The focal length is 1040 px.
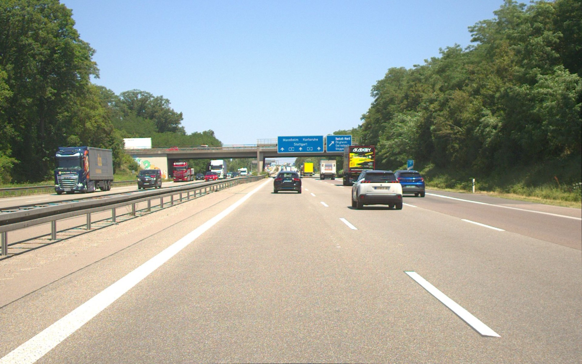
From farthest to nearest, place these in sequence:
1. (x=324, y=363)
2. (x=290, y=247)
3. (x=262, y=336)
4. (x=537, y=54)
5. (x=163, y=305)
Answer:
(x=537, y=54) → (x=290, y=247) → (x=163, y=305) → (x=262, y=336) → (x=324, y=363)

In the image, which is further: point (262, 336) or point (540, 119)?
point (540, 119)

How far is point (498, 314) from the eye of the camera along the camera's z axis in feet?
36.7

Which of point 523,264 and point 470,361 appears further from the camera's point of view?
point 523,264

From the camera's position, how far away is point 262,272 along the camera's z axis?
15342mm

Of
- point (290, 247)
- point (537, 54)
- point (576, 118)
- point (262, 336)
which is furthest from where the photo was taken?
point (537, 54)

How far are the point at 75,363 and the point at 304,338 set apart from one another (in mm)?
2181

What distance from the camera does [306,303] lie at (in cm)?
1183

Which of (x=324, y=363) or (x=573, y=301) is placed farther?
(x=573, y=301)

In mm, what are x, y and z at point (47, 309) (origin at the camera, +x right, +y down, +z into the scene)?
(-2597, 1399, 11179)

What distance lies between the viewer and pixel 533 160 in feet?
250

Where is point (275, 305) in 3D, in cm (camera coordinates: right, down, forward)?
(-16, 143, 1171)

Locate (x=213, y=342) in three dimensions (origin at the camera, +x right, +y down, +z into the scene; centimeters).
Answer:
(-67, 144, 919)

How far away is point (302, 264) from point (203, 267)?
1657 millimetres

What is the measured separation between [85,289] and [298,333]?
4282 mm

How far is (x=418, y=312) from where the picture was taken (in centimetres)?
1117

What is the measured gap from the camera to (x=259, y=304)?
11.8 metres

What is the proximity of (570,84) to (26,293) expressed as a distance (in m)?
58.7

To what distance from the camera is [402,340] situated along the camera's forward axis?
30.7ft

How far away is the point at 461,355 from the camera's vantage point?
340 inches

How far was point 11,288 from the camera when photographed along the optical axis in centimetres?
1304

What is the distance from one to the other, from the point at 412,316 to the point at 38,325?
12.5 ft

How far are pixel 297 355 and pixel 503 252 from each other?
38.1 feet
